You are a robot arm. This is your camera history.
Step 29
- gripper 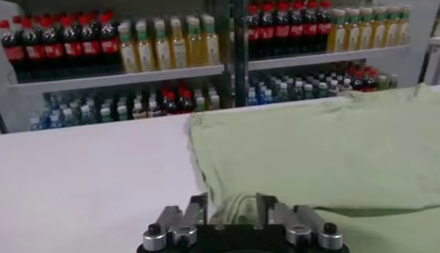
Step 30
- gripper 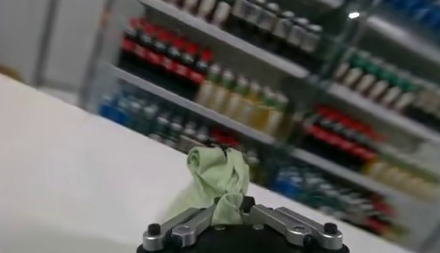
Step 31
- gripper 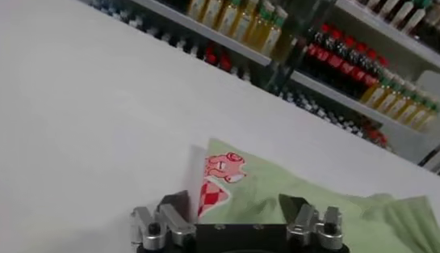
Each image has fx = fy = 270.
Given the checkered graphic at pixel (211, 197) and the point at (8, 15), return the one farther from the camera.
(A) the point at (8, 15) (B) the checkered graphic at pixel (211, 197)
A
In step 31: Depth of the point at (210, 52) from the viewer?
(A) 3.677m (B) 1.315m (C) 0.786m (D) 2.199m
B
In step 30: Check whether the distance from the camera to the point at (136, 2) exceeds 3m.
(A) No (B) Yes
A
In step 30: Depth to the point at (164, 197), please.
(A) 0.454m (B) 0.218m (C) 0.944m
A
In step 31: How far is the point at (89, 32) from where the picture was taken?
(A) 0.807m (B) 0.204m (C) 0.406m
C
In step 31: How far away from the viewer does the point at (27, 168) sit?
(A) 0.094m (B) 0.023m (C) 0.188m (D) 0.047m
C
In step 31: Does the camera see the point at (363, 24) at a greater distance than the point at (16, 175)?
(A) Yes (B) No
A
